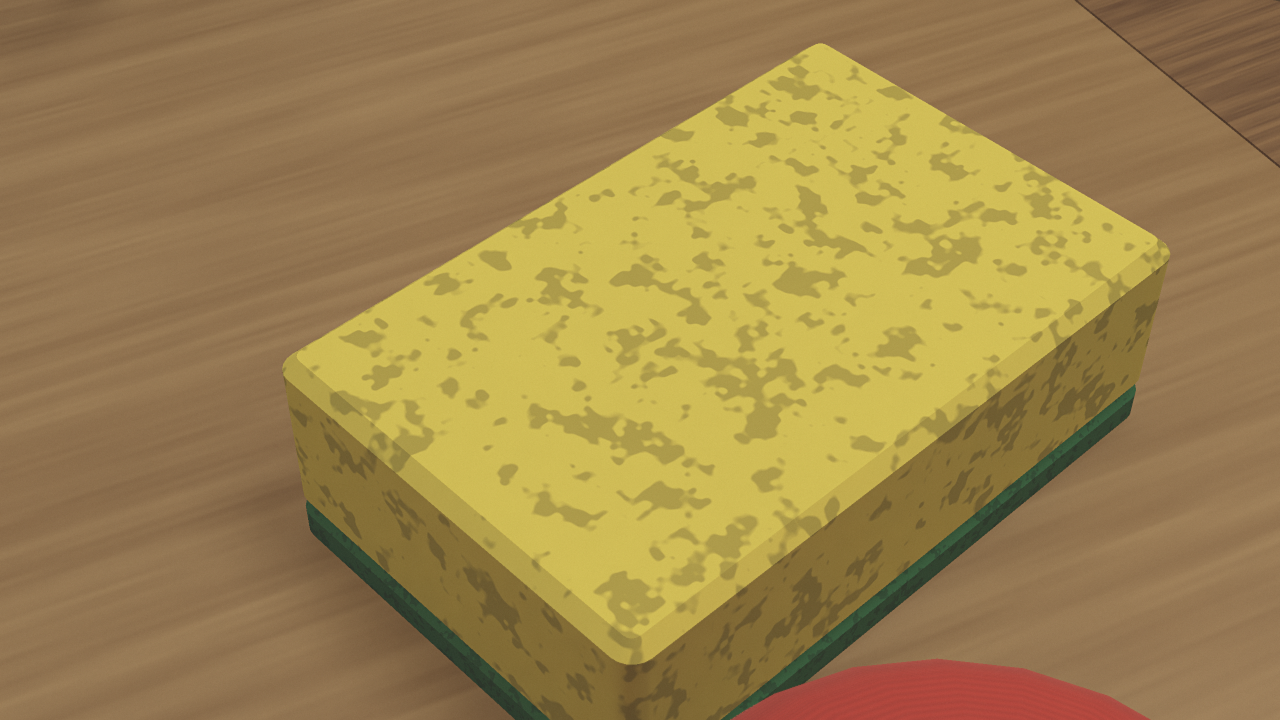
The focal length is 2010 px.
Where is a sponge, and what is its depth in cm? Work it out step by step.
Location: (722, 398)
Edge pixels: (395, 609), (1088, 197)
Apparent span = √((1088 − 395)² + (609 − 197)²) = 806 px
True span ≈ 10.7 cm
Distance from the camera = focal length × true span / apparent span = 2010 × 10.7 / 806 = 26.7 cm
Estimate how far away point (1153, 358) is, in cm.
29.5
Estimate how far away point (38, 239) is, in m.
0.313
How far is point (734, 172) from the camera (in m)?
0.274
